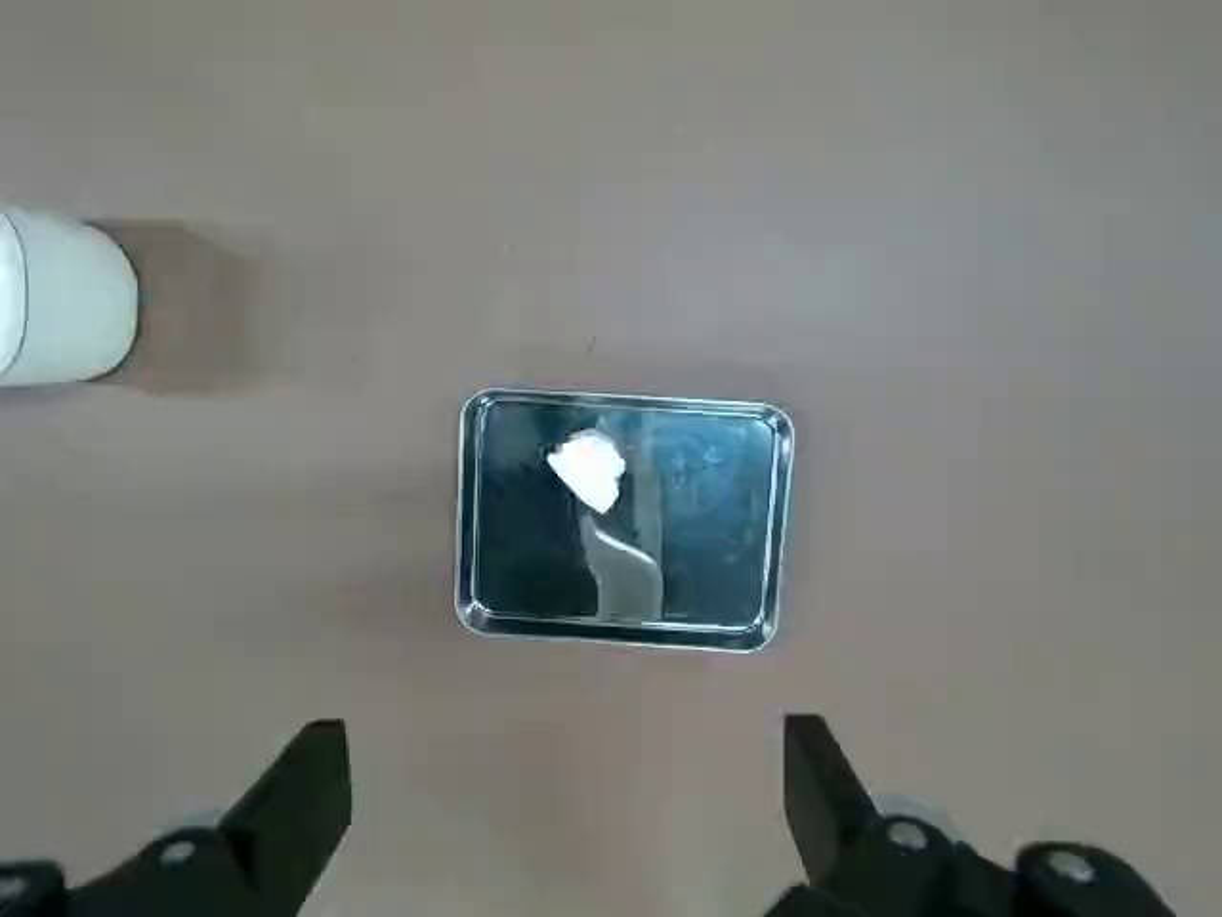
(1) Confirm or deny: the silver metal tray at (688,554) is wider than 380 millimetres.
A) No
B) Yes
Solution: A
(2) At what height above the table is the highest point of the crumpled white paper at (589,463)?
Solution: 20 millimetres.
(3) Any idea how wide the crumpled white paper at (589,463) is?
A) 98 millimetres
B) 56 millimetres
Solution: B
